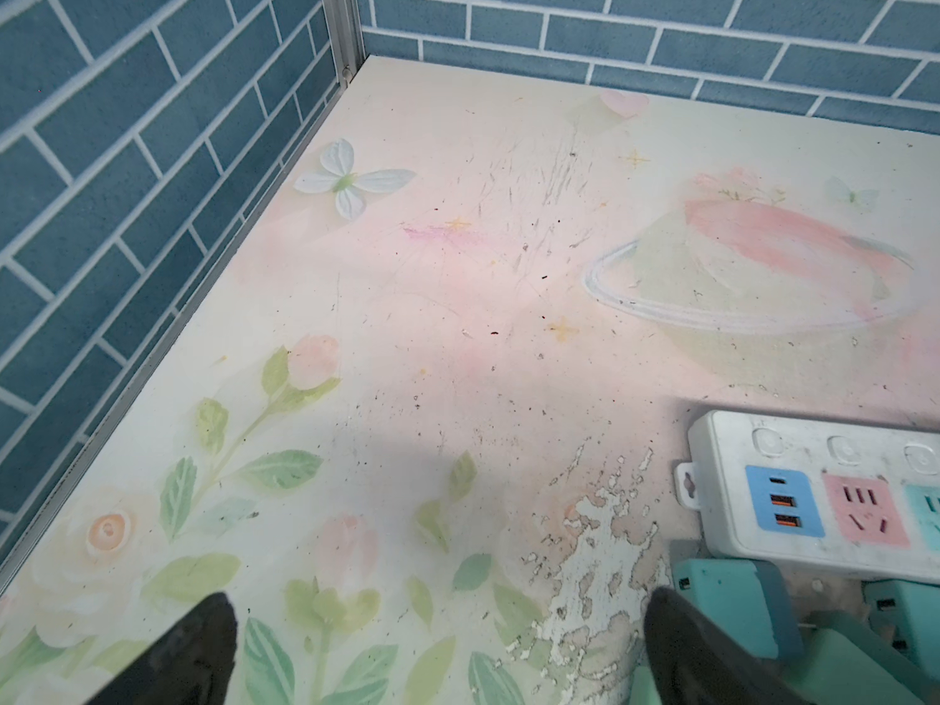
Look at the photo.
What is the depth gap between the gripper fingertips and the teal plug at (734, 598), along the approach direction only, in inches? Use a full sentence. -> The axial distance from the jaws to the teal plug at (734, 598) is 3.2 inches.
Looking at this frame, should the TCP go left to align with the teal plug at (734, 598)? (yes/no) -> No.
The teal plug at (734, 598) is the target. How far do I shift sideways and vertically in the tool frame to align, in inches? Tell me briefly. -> Go 6.2 inches right and 4.3 inches down.
